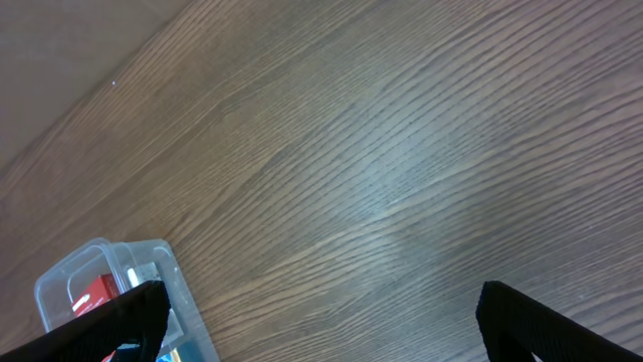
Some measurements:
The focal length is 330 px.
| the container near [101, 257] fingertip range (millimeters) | 396 |
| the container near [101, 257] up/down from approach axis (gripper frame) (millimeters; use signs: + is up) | -175 |
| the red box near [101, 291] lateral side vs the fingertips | left |
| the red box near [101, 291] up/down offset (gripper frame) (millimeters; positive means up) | -212 |
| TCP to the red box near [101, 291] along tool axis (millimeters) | 224 |
